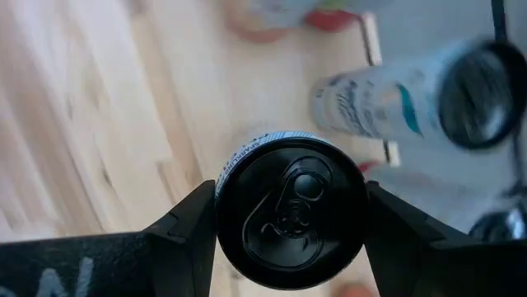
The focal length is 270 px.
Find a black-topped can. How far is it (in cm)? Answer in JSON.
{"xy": [291, 216], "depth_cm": 9.1}
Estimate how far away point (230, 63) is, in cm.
24.9
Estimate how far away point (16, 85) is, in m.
0.25
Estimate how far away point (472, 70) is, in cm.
12.5
